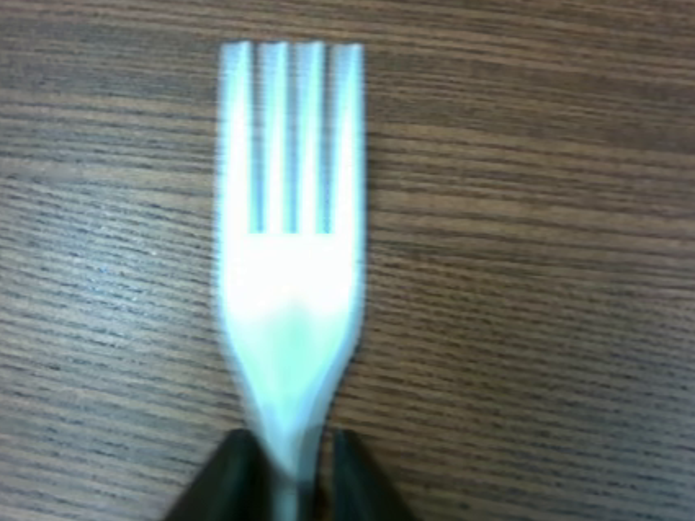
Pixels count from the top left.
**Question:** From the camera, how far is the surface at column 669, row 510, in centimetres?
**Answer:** 10.5 cm.

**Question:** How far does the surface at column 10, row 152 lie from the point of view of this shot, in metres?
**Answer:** 0.106 m.

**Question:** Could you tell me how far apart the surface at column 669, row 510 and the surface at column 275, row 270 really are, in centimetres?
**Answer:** 8.8 cm.

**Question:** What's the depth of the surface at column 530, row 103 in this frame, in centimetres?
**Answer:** 11.7 cm.

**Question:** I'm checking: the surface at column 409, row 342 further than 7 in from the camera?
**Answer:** Nope.

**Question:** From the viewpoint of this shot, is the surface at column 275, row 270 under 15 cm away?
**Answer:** Yep.

